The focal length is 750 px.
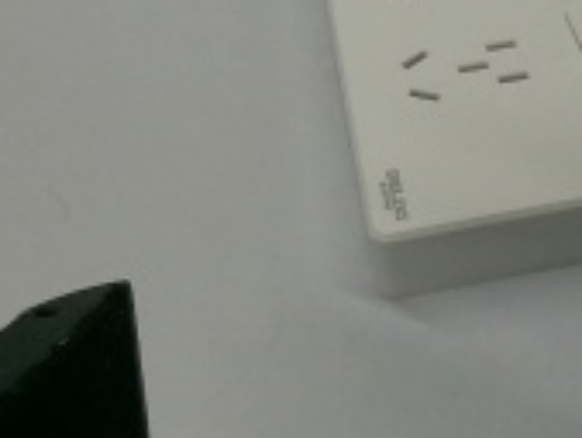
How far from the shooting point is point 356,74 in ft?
0.654

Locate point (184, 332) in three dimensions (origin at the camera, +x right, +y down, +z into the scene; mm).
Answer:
(-26, 28, 192)

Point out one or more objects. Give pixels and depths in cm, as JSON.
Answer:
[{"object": "power strip", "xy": [511, 53], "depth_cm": 19.2}]

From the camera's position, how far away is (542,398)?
0.160 m

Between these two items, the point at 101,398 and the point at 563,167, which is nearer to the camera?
the point at 101,398

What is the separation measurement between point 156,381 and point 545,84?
0.120 meters

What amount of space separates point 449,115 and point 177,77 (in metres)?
0.102

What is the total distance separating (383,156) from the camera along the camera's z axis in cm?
18.1

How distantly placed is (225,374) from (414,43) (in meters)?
0.100

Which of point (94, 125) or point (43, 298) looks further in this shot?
point (94, 125)

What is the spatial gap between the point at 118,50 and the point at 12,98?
3.7 cm

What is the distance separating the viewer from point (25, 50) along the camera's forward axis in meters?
0.275

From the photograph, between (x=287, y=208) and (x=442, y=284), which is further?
(x=287, y=208)

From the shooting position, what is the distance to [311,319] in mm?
186

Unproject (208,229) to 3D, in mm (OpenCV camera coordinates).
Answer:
(-21, 3, 210)

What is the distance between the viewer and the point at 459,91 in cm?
18.8

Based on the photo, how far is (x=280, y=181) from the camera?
216 millimetres

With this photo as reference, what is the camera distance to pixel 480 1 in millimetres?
207
